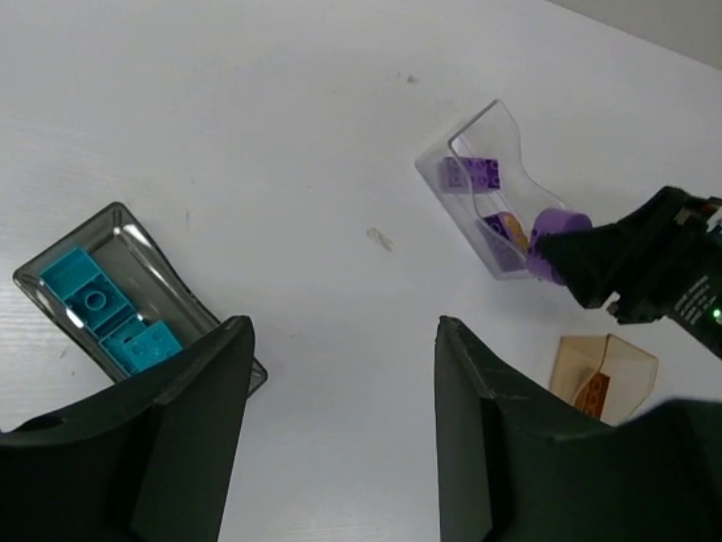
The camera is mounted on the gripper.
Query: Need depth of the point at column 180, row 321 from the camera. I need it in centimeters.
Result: approximately 40.8 cm
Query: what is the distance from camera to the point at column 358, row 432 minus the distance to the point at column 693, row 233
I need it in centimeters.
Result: approximately 13.9 cm
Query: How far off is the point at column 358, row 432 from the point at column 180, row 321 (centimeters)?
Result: approximately 18.4 cm
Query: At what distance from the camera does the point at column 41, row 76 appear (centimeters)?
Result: approximately 37.9 cm
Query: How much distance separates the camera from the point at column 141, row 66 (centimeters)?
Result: approximately 41.0 cm
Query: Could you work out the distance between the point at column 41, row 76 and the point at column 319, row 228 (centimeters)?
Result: approximately 24.4 cm
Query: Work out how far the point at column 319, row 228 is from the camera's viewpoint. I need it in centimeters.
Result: approximately 46.6 cm
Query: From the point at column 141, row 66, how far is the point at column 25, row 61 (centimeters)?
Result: approximately 8.0 cm
